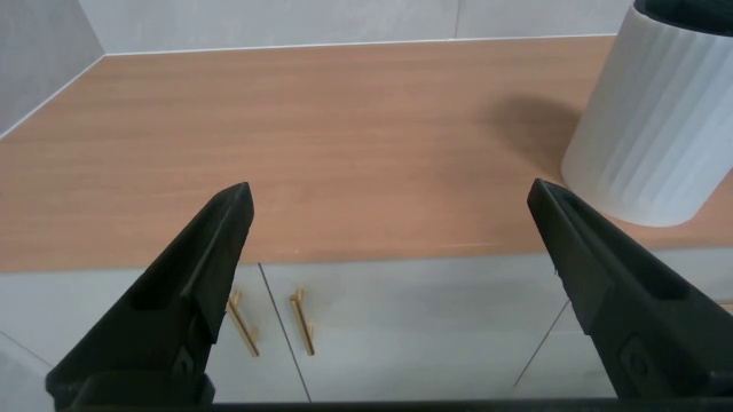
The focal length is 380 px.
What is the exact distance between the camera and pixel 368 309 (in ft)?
1.642

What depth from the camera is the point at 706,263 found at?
446 millimetres

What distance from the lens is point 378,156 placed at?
1.701ft

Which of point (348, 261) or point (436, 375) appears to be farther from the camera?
point (436, 375)

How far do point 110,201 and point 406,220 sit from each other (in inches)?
14.45

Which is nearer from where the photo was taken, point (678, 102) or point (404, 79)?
point (678, 102)

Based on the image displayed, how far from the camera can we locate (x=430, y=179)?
1.576 feet

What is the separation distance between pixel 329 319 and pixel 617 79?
441mm

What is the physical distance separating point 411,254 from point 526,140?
280 mm

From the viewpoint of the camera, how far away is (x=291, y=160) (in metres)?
0.515

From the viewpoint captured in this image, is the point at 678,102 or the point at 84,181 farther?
the point at 84,181

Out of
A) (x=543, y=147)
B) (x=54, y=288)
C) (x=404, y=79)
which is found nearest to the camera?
(x=54, y=288)

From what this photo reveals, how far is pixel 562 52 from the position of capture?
0.792 meters

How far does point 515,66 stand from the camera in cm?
74.1

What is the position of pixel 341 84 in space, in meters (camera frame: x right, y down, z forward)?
(-0.047, -0.231, 0.690)

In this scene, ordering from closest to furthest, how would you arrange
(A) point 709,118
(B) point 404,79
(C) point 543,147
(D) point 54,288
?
1. (A) point 709,118
2. (D) point 54,288
3. (C) point 543,147
4. (B) point 404,79

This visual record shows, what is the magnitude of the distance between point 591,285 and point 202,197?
1.485 ft

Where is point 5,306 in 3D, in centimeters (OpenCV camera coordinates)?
(-43.9, 11.8, 44.5)

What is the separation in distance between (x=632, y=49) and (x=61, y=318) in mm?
719

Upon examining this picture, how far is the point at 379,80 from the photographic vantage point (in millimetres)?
701

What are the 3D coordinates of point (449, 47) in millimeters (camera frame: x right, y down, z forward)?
(181, -356, 821)

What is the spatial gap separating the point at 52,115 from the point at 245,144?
374 mm

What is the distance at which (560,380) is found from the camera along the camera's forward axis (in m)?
0.783
